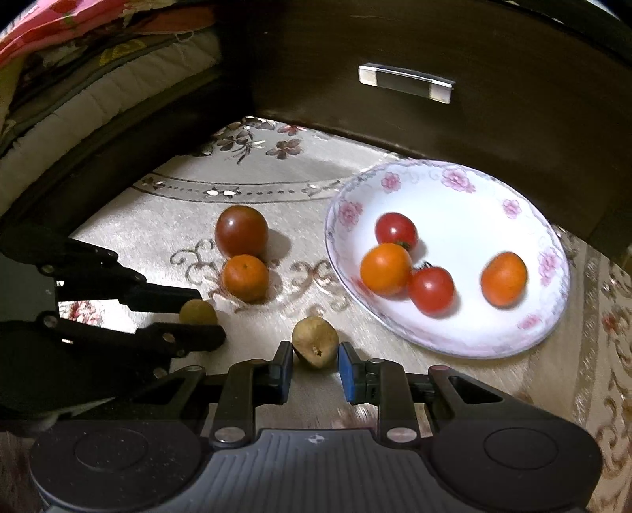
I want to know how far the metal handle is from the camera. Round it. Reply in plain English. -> Somewhere near 21 centimeters.
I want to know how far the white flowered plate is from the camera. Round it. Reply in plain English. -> Somewhere near 23 centimeters.
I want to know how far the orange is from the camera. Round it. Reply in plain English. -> Somewhere near 18 centimeters.
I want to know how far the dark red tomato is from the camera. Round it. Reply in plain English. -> Somewhere near 19 centimeters.
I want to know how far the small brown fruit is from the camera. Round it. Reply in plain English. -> Somewhere near 16 centimeters.
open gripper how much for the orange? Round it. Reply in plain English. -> Somewhere near 3 centimeters.
